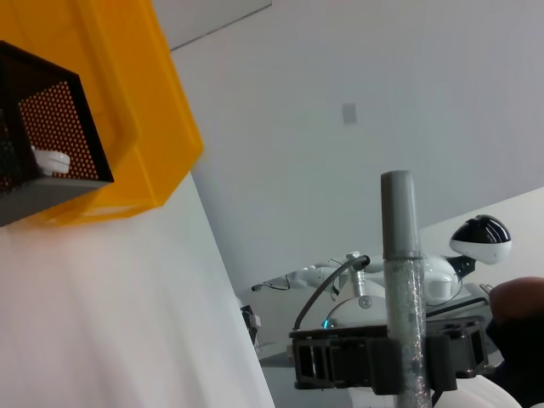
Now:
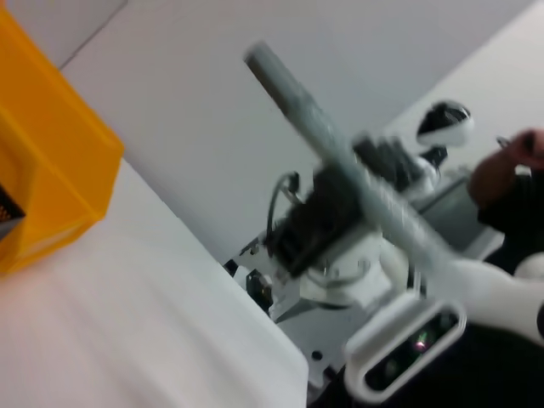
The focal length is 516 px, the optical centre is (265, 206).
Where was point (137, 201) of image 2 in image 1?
[183, 201]
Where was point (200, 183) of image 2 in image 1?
[244, 207]
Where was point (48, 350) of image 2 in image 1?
[67, 311]
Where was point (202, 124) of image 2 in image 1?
[268, 154]
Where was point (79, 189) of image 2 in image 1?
[149, 173]
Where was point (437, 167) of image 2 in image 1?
[461, 277]
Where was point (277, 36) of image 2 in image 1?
[369, 101]
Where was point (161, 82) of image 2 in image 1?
[247, 103]
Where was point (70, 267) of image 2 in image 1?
[111, 241]
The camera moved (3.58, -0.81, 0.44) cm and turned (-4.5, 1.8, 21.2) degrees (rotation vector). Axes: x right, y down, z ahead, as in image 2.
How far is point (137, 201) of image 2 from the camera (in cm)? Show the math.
Same point in image 1: (183, 201)
Lens distortion: small
With the camera's turn undone = (183, 201) rotated by (4.5, -1.8, -21.2) degrees = (163, 194)
Shift in x = 163 - 137 = 26 px
Pixels from centre = 163 - 265 = -102 px
Depth = (focal length * move right - pixels from centre * move ahead) / shift = (516 * 3.58 - (-102) * 0.44) / 26 = (1847.28 - (-44.88)) / 26 = 1892.16 / 26 = 72.8 cm
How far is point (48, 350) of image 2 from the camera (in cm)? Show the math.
Same point in image 1: (67, 311)
Lens distortion: small
With the camera's turn undone = (67, 311) rotated by (4.5, -1.8, -21.2) degrees = (96, 338)
Shift in x = 96 - 48 = 48 px
Pixels from centre = 96 - 265 = -169 px
Depth = (focal length * move right - pixels from centre * move ahead) / shift = (516 * 3.58 - (-169) * 0.44) / 48 = (1847.28 - (-74.36)) / 48 = 1921.64 / 48 = 40.0 cm
